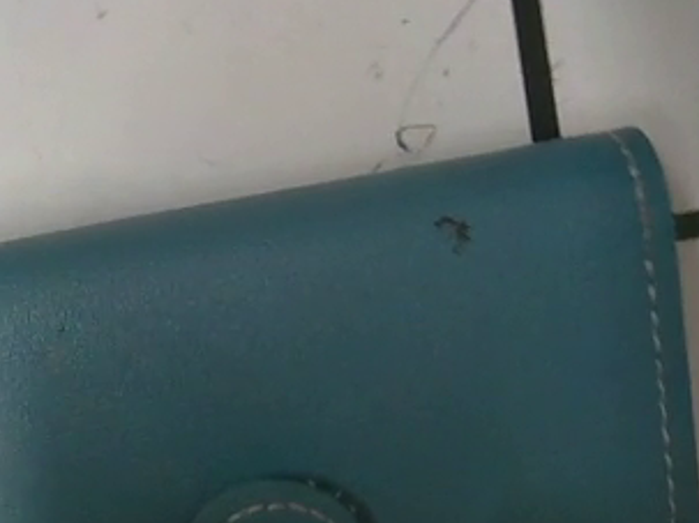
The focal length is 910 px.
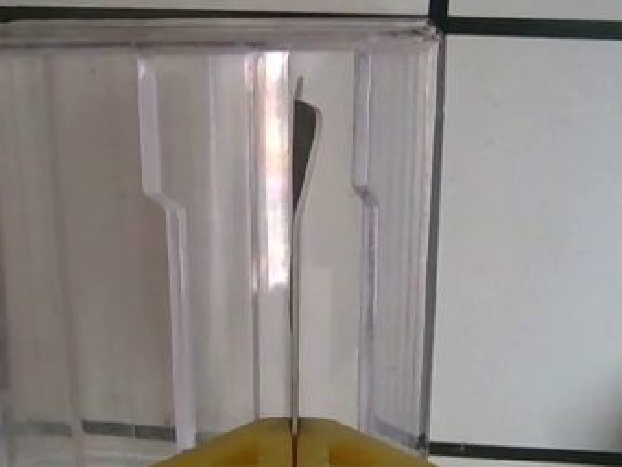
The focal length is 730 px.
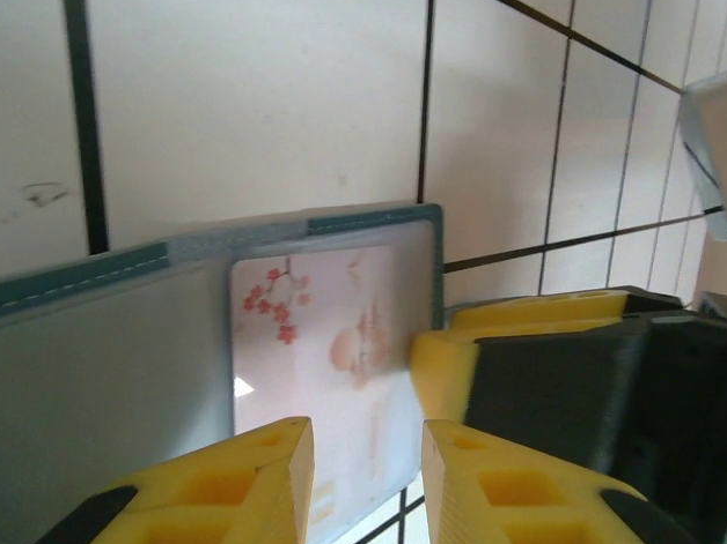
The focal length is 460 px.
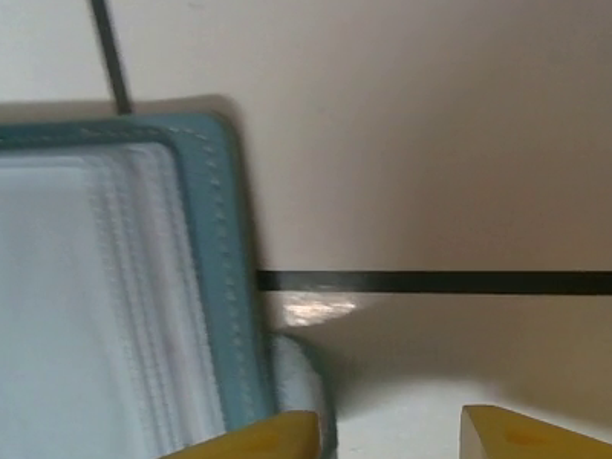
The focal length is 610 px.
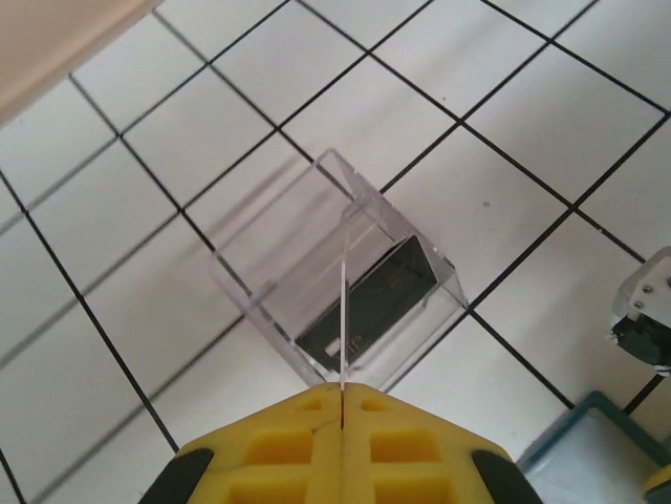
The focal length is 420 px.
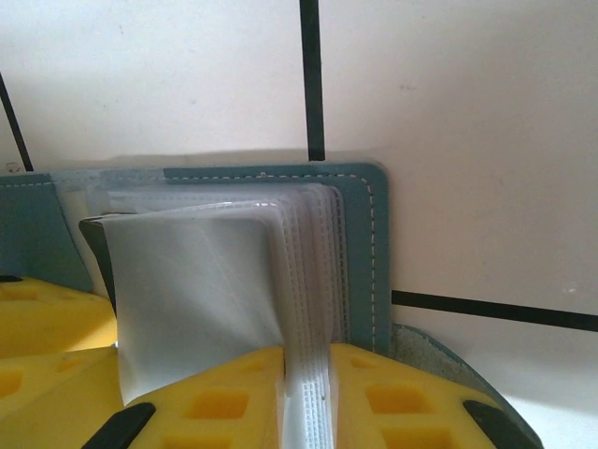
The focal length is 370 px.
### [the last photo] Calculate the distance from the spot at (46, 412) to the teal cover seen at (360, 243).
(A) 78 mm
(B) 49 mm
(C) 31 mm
A

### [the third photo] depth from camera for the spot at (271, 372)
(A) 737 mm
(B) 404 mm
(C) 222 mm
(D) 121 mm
D

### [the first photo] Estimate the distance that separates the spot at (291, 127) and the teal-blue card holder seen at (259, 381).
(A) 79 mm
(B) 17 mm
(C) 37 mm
C

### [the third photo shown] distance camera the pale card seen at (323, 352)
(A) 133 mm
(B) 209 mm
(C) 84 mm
A

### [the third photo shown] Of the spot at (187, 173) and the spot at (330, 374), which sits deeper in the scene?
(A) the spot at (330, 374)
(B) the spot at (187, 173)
A

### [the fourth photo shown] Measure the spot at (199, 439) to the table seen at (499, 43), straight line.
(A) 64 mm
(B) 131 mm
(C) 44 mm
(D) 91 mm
D

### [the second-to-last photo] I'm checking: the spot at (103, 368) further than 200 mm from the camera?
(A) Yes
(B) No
A

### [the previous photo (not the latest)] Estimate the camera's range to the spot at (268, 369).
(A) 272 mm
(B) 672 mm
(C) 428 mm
A

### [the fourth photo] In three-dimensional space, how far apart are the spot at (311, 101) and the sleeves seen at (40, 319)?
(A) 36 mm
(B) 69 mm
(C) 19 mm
B

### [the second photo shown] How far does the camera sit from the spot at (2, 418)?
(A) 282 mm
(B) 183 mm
B

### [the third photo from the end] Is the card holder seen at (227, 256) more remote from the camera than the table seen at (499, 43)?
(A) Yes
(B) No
A

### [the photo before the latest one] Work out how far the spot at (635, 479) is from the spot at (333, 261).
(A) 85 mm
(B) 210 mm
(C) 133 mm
B

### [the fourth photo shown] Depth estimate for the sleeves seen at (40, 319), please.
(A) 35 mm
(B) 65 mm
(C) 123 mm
C

